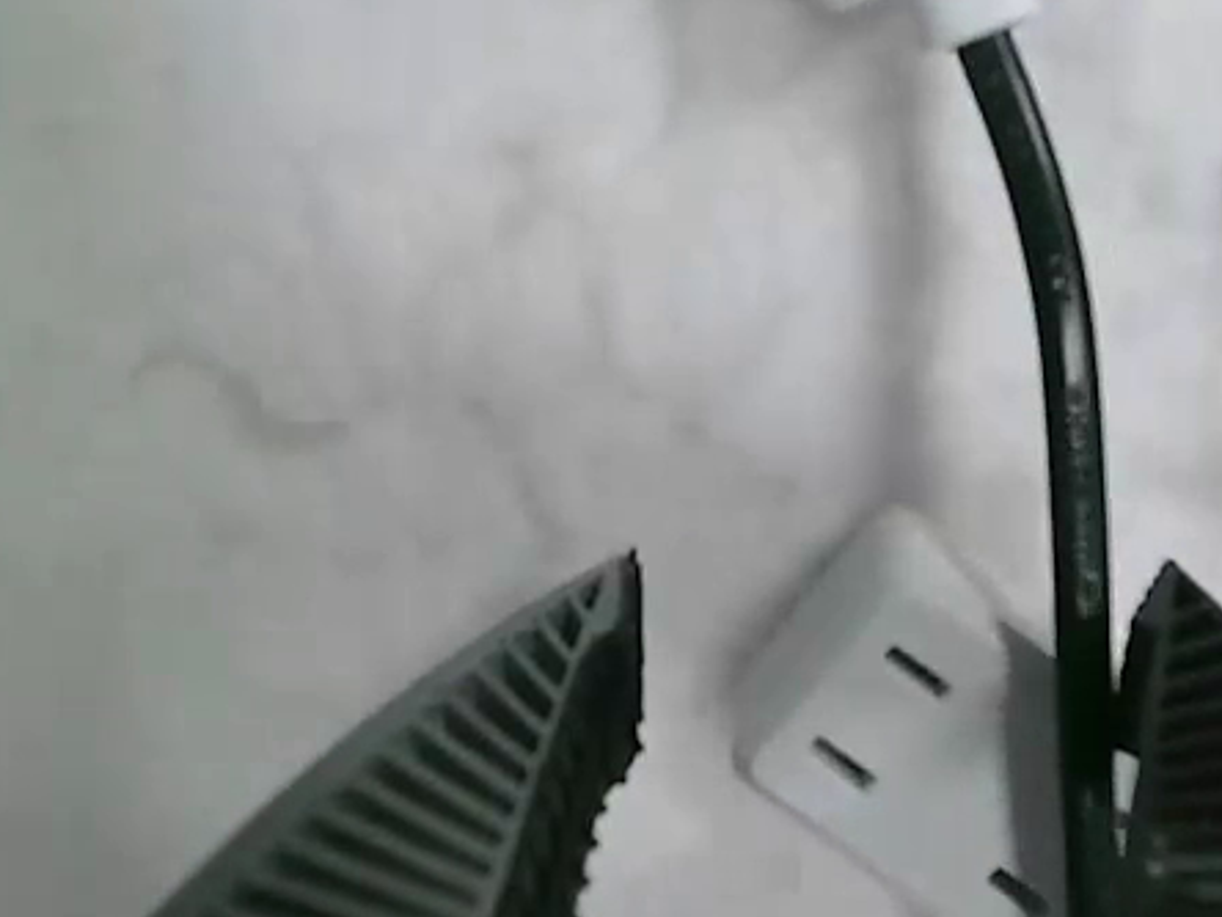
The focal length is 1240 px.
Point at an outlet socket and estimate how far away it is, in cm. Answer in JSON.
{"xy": [893, 739], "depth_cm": 13.5}
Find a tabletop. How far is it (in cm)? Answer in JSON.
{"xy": [249, 119], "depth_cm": 14.3}
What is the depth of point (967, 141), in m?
0.134
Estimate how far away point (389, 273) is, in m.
0.143
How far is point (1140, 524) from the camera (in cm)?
13.8
